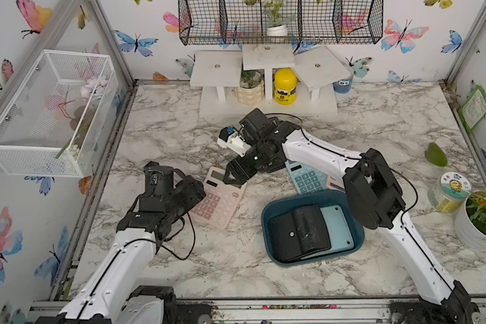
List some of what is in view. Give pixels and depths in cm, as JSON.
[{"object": "blue can", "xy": [343, 86], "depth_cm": 116.8}, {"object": "yellow plastic jar", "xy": [285, 80], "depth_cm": 107.2}, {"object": "cream bubble plant pot", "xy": [250, 90], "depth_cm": 110.0}]
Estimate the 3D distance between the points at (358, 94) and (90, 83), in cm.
84.1
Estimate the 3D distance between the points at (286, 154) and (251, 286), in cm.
34.3
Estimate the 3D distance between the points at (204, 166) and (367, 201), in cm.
55.9
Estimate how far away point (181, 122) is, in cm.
112.3
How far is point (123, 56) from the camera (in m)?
1.177
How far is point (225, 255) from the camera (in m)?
0.850
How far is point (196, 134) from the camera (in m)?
1.087
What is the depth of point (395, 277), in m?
0.815
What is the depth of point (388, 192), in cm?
64.6
